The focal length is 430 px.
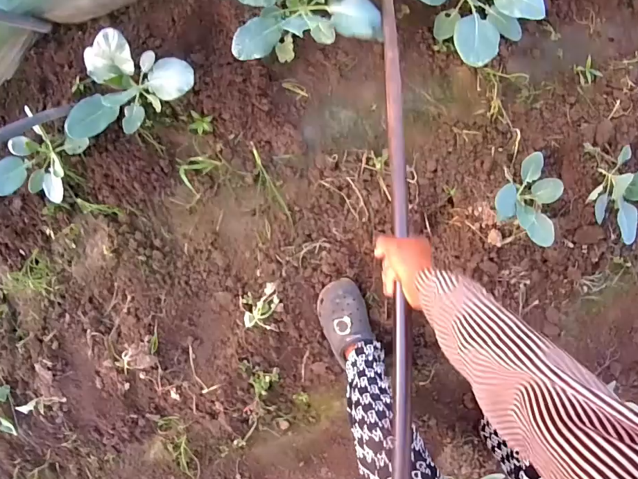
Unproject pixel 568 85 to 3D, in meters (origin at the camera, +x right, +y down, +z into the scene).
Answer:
(0.624, -0.402, 0.893)

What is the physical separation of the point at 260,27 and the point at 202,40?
0.688 feet

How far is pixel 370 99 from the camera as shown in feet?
3.120

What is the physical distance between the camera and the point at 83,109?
2.420 ft

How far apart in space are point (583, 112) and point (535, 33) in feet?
0.772

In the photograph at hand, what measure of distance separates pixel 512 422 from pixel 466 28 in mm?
761

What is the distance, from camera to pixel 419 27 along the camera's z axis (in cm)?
88.4

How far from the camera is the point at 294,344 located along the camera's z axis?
0.986 meters

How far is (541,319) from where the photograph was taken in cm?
100.2

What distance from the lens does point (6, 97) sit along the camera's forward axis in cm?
84.6

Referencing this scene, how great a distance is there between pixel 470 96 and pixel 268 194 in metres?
0.536

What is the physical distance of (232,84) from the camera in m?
0.889

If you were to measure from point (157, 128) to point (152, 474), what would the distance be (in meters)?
0.971

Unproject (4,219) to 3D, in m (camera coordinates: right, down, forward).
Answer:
(-0.828, -0.069, 0.895)

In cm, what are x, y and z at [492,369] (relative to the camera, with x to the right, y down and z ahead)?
(15.8, 11.7, 35.2)

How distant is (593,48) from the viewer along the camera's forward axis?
879 millimetres

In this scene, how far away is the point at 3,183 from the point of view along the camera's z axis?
75.2 cm

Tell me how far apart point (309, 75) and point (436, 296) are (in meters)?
0.660
